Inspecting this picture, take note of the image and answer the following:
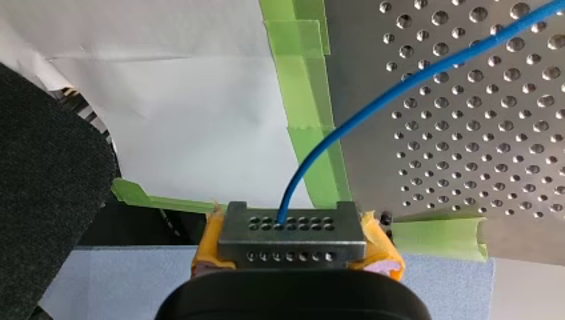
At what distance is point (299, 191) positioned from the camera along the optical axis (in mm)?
401

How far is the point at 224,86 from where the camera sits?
33.4 centimetres

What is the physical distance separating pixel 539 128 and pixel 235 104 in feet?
0.74

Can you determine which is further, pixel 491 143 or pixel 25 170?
pixel 25 170

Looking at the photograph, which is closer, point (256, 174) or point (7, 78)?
point (256, 174)

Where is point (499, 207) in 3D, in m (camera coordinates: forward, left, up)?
(0.325, -0.173, -0.029)

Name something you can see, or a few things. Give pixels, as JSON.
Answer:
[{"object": "blue cable", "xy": [377, 104]}]

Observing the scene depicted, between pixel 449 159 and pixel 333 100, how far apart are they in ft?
0.32

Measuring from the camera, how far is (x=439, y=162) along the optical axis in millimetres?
311

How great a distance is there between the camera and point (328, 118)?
31.5cm

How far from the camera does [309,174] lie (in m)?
0.37

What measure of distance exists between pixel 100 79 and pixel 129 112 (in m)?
0.04

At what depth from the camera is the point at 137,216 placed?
802 millimetres

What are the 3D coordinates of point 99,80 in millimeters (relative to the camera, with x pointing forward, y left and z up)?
(412, 189, 93)

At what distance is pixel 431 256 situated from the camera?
1.349 ft

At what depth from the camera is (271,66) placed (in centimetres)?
29.8

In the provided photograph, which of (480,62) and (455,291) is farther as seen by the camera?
(455,291)

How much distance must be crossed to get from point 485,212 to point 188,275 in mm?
343
